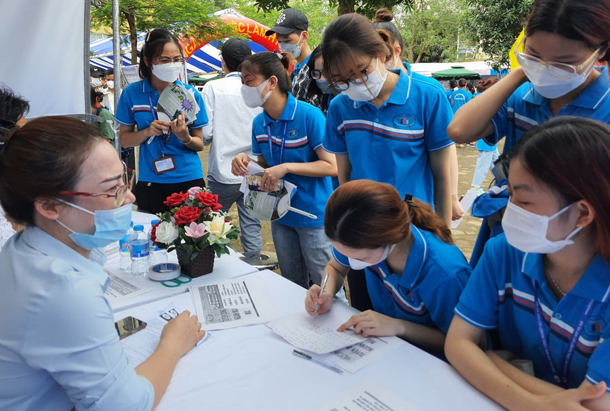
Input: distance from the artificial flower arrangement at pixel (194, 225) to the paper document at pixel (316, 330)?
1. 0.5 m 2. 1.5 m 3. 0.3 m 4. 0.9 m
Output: 1
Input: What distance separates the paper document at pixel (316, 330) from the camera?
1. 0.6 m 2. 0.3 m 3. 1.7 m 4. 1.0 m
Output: 3
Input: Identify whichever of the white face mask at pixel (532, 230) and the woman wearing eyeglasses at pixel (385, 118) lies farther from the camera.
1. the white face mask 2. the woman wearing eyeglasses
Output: 2
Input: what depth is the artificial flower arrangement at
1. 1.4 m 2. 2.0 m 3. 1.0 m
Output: 2
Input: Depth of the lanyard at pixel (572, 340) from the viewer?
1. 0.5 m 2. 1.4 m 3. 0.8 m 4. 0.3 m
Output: 2
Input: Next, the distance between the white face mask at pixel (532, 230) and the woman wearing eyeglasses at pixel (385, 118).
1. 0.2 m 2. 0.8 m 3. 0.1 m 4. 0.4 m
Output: 2
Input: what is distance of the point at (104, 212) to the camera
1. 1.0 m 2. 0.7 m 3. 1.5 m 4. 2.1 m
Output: 3
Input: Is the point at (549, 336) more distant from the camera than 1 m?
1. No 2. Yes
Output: 2
